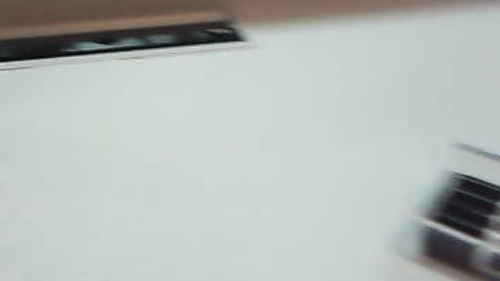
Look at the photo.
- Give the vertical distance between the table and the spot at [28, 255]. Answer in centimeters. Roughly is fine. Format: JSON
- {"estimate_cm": 0}
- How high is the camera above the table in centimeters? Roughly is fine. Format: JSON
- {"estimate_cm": 28}
